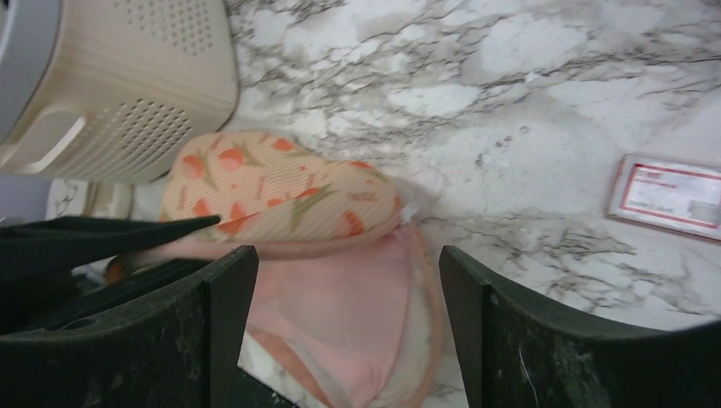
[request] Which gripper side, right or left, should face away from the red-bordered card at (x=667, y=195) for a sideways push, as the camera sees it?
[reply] left
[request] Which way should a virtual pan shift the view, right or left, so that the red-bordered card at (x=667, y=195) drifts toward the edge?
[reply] left
